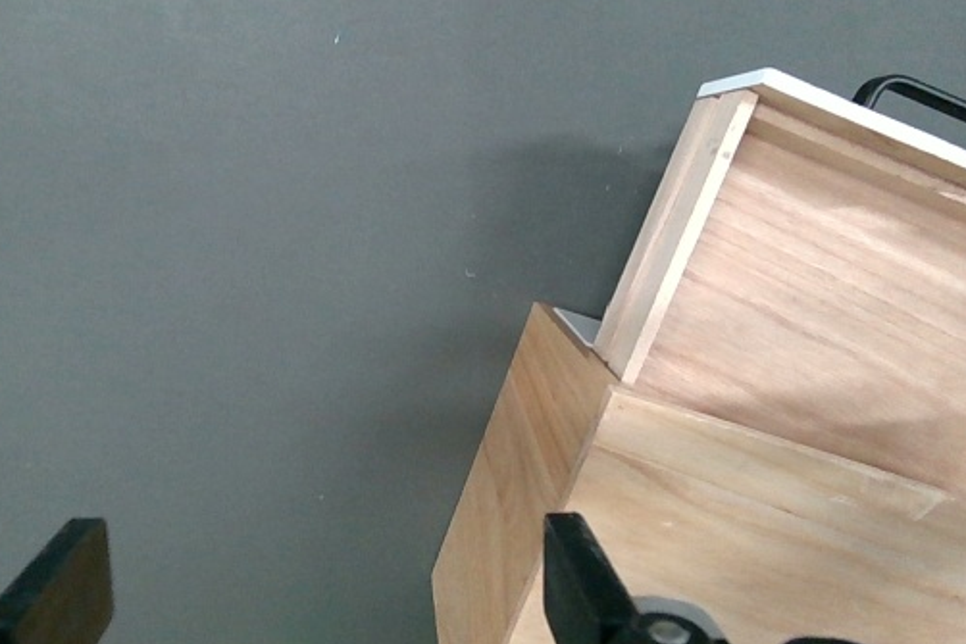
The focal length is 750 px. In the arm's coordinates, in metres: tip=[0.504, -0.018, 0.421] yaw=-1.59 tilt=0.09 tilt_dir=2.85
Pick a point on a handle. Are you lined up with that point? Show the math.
Handle: at (916, 91)
Going straight down, the gripper lands at: (377, 266)
Gap right in the image ≈ 0.309 m
Gap up in the image ≈ 0.118 m
Image right, in the arm's axes = (cos(yaw), sin(yaw)) = (cos(-1.59), sin(-1.59)) = (-0.019, -1.000)
Image up, in the arm's axes = (-sin(yaw), cos(yaw)) = (1.000, -0.019)
Move = gap right × image right + gap up × image up = 0.309 × (-0.019, -1.000) + 0.118 × (1.000, -0.019) = (0.112, -0.311) m
New position = tip + move = (0.504, -0.018) + (0.112, -0.311) = (0.616, -0.329) m
Distance to move = √(0.112² + (-0.311)²) = 0.331 m
Lined up (within 0.02 m)? 0.331 ≥ 0.02, so no
